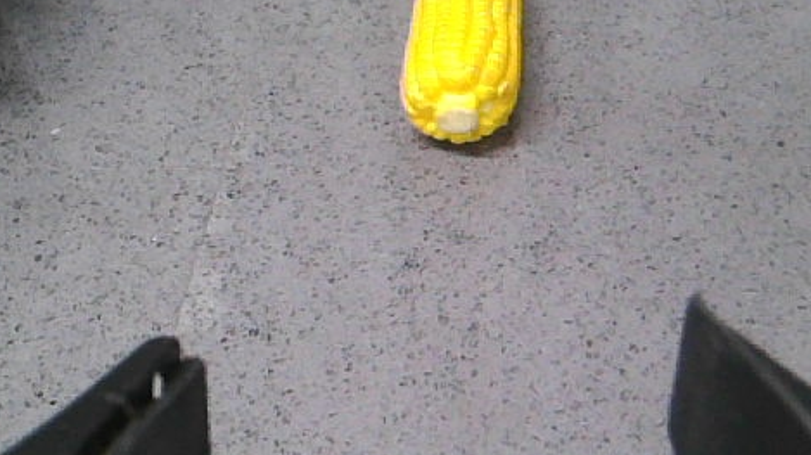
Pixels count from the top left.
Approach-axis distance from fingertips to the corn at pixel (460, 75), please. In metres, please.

Roughly 0.232 metres ahead of the tips.

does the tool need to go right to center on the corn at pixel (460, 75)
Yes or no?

yes

